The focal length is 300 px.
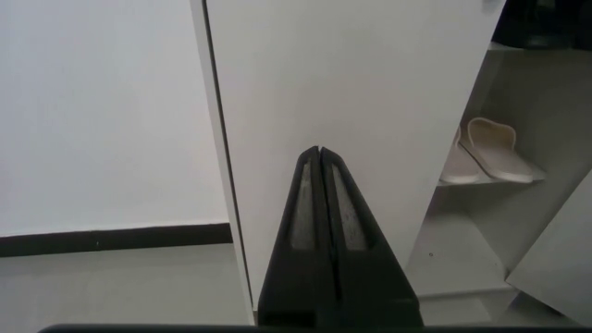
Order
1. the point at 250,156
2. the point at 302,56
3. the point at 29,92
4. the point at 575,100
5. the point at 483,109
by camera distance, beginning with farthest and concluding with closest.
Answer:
the point at 483,109 → the point at 29,92 → the point at 575,100 → the point at 250,156 → the point at 302,56

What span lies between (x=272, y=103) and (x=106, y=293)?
0.647 metres

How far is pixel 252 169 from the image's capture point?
11.76 inches

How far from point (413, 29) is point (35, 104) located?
2.004ft

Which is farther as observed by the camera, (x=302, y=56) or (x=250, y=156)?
(x=250, y=156)

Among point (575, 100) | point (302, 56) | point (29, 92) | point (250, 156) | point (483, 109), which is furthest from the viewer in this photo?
point (483, 109)

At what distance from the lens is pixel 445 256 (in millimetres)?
589

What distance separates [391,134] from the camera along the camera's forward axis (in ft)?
0.967

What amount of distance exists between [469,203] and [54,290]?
0.928 meters

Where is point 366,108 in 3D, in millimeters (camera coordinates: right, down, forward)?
(64, -55, 275)

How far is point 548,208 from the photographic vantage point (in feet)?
1.514

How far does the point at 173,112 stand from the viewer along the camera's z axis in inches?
21.63

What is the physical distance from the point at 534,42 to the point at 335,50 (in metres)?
0.211

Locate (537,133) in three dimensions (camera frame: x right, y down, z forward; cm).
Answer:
(38.3, -5.7, 47.8)

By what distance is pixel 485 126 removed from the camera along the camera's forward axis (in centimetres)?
51.4

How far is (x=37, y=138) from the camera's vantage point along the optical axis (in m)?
0.558

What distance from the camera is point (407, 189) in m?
0.342

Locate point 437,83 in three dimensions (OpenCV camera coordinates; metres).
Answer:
(0.124, -0.076, 0.267)

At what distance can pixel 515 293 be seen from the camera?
54.7cm

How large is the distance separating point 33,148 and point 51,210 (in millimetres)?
161

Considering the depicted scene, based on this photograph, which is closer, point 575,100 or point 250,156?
point 250,156

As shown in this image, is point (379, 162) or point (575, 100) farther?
point (575, 100)

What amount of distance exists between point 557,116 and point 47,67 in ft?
2.589
